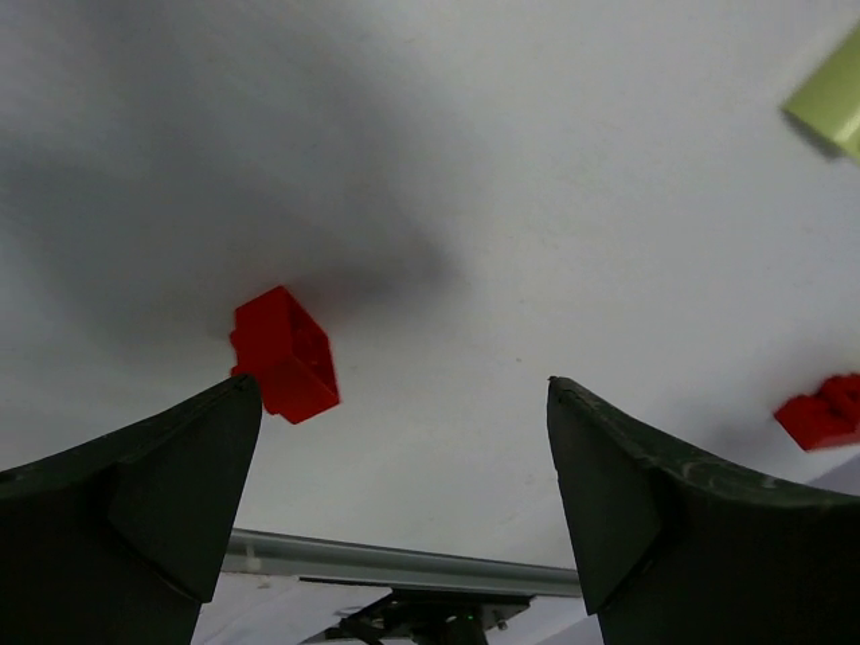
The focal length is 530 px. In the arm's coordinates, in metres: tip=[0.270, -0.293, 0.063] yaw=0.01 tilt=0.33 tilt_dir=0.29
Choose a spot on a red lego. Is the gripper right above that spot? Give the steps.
Red lego: pixel (282, 348)
Going straight down, the gripper lands at: (360, 279)
Error right in the picture ≈ -0.030 m
Error up in the picture ≈ 0.001 m
Picture right, in the arm's axes = (cos(yaw), sin(yaw)) = (cos(0.01), sin(0.01)) = (1.000, 0.010)
Picture up, in the arm's axes = (-sin(yaw), cos(yaw)) = (-0.010, 1.000)
Move = error right * picture right + error up * picture up = -0.030 * (1.000, 0.010) + 0.001 * (-0.010, 1.000) = (-0.030, 0.001) m
Target = tip + move = (0.270, -0.293) + (-0.030, 0.001) = (0.240, -0.292) m
Distance to move = sqrt((-0.030)^2 + 0.001^2) = 0.030 m
Lined up (within 0.02 m)? 0.030 >= 0.02, so no
